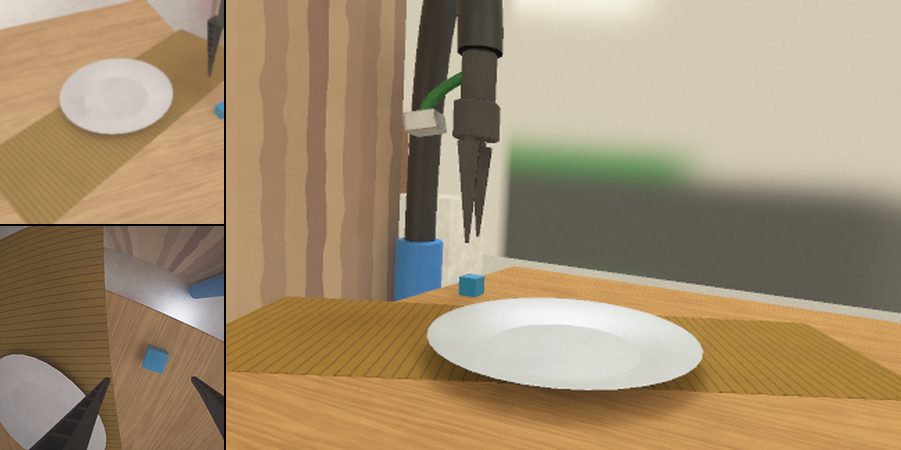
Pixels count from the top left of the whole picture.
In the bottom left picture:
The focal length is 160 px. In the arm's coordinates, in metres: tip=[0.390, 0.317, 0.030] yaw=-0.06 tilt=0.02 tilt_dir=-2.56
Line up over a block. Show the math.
Block: at (155, 358)
Spot straight below the gripper: (148, 361)
Error right in the image: about 0.007 m
Error up in the image: about 0.003 m
Image right, in the arm's axes = (cos(yaw), sin(yaw)) = (cos(-0.06), sin(-0.06)) = (0.998, -0.060)
Image up, in the arm's axes = (-sin(yaw), cos(yaw)) = (0.060, 0.998)
Move = error right * image right + error up * image up = 0.007 * (0.998, -0.060) + 0.003 * (0.060, 0.998) = (0.007, 0.003) m
New position = tip + move = (0.390, 0.317) + (0.007, 0.003) = (0.397, 0.320) m
Distance to move = sqrt(0.007^2 + 0.003^2) = 0.008 m
Lined up before the move (within 0.02 m)? 0.008 < 0.02, so yes
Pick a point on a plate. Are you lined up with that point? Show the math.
Plate: at (35, 399)
Spot straight below the gripper: (148, 361)
Error right in the image: about -0.189 m
Error up in the image: about -0.085 m
Image right, in the arm's axes = (cos(yaw), sin(yaw)) = (cos(-0.06), sin(-0.06)) = (0.998, -0.060)
Image up, in the arm's axes = (-sin(yaw), cos(yaw)) = (0.060, 0.998)
Move = error right * image right + error up * image up = -0.189 * (0.998, -0.060) + (-0.085) * (0.060, 0.998) = (-0.194, -0.073) m
New position = tip + move = (0.390, 0.317) + (-0.194, -0.073) = (0.196, 0.244) m
Distance to move = sqrt((-0.194)^2 + (-0.073)^2) = 0.207 m
Lined up (within 0.02 m)? 0.207 >= 0.02, so no
